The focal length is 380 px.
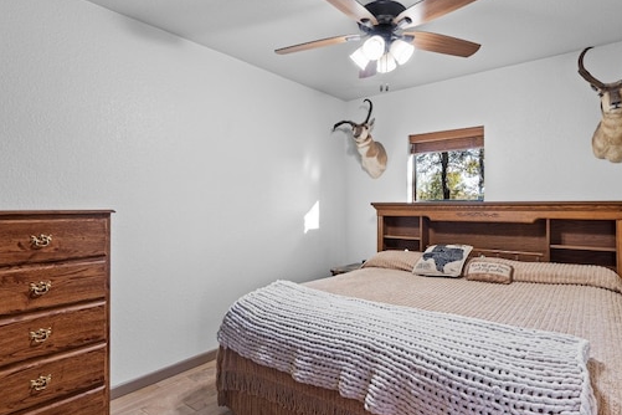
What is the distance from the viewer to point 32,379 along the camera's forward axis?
1.87 m

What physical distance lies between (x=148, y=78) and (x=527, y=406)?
2.93 metres

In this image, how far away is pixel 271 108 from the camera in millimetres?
3809

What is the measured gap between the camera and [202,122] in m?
3.18

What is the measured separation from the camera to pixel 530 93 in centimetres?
345

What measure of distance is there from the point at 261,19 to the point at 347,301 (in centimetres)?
201

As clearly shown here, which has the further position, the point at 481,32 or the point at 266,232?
the point at 266,232

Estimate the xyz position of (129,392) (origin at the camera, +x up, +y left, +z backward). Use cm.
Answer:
(-127, 125, -269)

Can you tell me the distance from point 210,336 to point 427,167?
2.82 metres

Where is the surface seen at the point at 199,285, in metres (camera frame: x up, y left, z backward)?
(-0.63, 0.91, -3.17)

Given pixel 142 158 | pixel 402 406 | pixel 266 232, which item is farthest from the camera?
pixel 266 232

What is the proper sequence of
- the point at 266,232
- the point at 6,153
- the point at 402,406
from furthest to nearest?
1. the point at 266,232
2. the point at 6,153
3. the point at 402,406

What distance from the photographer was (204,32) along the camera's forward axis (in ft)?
9.58

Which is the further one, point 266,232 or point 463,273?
point 266,232

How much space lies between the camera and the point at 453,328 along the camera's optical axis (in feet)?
5.62

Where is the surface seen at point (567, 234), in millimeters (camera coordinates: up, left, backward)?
(-223, -2181, -3209)

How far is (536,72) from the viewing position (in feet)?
11.2

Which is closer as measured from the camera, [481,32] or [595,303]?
[595,303]

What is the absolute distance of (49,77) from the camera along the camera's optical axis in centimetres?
233

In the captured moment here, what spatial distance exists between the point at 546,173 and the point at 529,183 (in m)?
0.16

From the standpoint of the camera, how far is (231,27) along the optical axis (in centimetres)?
283

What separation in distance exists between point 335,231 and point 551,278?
238 cm

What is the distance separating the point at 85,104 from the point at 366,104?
3.07 m
